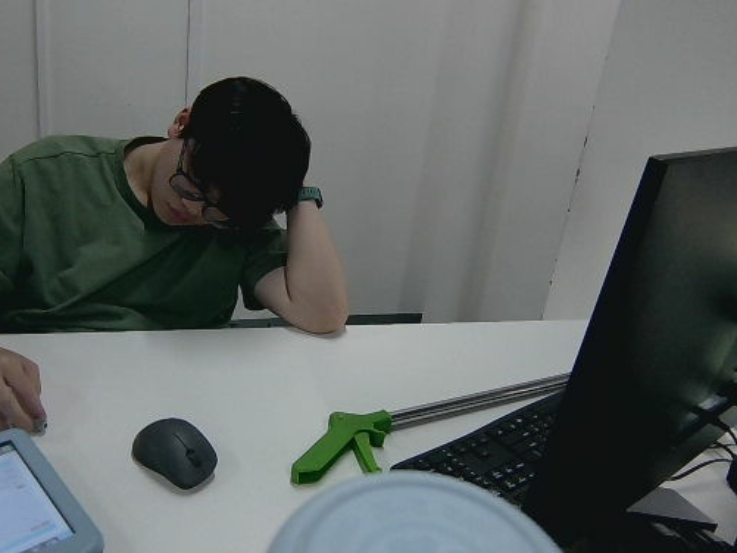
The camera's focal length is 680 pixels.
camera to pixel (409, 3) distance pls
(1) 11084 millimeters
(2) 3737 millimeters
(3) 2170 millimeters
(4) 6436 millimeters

3

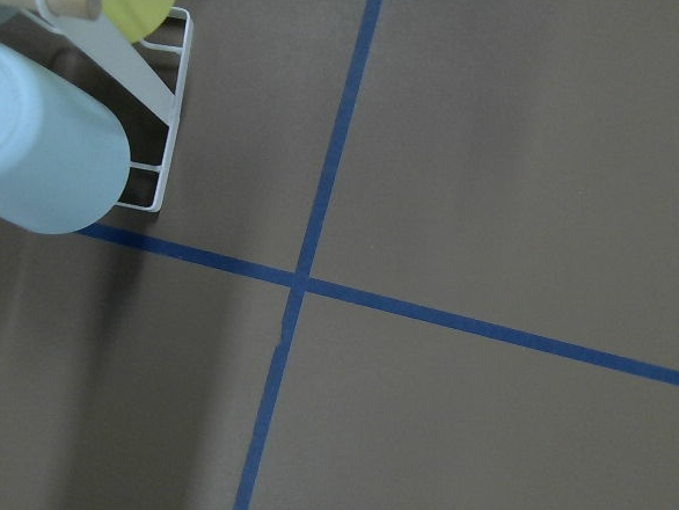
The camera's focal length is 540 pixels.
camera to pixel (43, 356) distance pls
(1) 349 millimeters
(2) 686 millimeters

1

